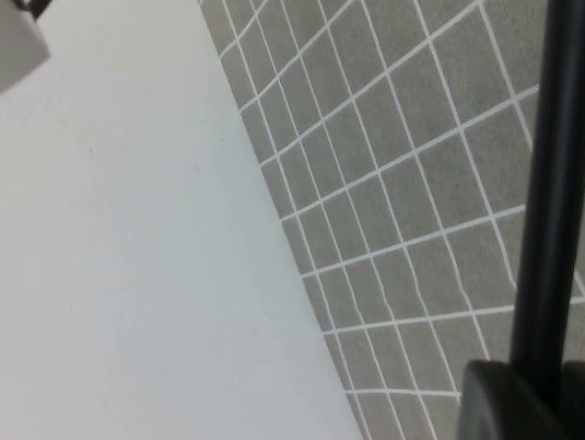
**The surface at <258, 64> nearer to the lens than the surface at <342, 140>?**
no

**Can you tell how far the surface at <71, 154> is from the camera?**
about 48.4cm

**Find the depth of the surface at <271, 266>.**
about 53.8cm

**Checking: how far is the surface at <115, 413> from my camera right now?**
about 46.2cm

